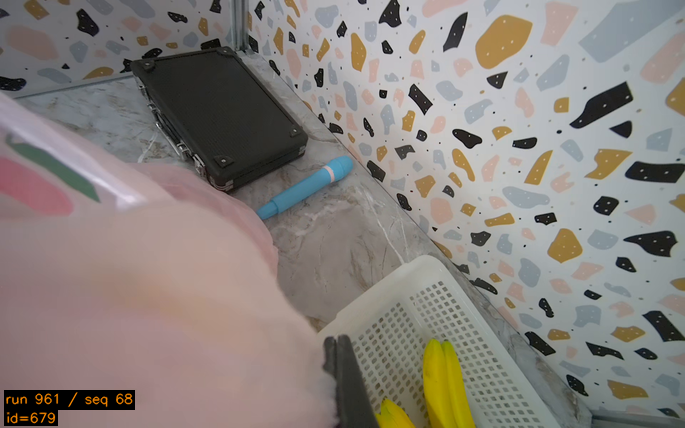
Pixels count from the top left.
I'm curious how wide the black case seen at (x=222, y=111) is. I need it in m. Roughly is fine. 0.30 m
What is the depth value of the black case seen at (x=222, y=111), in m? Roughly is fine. 0.46 m
